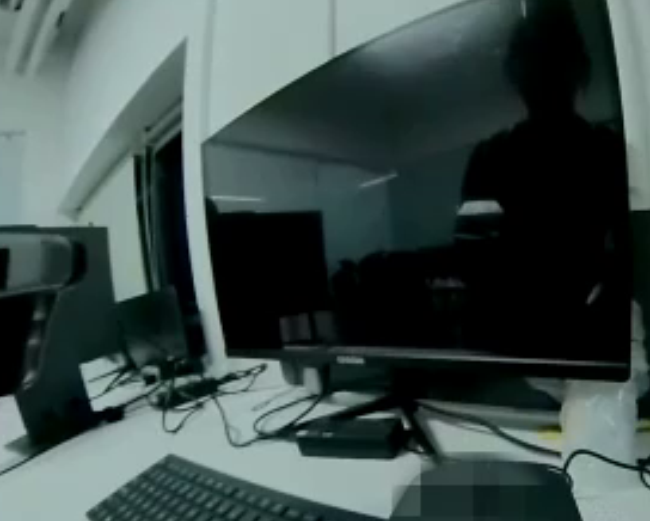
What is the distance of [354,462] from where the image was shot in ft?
1.215

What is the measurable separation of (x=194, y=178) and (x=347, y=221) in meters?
0.796

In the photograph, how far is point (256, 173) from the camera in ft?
1.769

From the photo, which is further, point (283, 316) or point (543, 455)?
point (283, 316)

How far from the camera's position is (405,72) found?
353 millimetres

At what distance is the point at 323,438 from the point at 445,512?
35.5 centimetres

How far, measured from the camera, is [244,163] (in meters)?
0.562

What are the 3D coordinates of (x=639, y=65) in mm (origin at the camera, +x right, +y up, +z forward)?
(340, 268, 319)

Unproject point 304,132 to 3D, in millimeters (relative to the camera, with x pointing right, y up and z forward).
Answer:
(-29, 153, 462)

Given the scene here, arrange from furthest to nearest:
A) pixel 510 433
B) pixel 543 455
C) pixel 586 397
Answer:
1. pixel 510 433
2. pixel 543 455
3. pixel 586 397

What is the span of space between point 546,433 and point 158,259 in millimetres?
1778

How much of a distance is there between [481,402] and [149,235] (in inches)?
69.23

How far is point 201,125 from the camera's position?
1070 mm

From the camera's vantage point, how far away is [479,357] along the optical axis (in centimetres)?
30.0

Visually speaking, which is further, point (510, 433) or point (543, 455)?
point (510, 433)

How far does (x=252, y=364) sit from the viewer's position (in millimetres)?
958

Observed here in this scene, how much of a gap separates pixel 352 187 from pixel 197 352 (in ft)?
2.702

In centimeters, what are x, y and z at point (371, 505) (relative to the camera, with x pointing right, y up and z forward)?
(2.8, -22.0, 28.3)

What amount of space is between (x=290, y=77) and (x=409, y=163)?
598 millimetres

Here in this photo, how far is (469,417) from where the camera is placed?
397mm

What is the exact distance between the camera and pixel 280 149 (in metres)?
0.497

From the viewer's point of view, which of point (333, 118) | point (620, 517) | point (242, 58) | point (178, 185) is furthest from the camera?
point (178, 185)

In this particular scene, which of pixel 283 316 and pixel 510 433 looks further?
pixel 283 316
